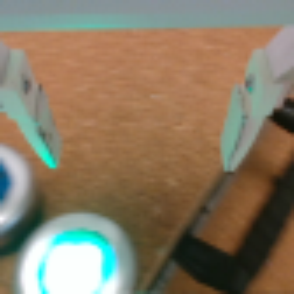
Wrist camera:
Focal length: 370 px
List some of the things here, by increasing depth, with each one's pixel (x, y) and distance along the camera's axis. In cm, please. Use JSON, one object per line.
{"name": "round silver metal can", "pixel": [71, 253], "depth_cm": 20.8}
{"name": "round silver metal can", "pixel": [19, 197], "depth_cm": 22.6}

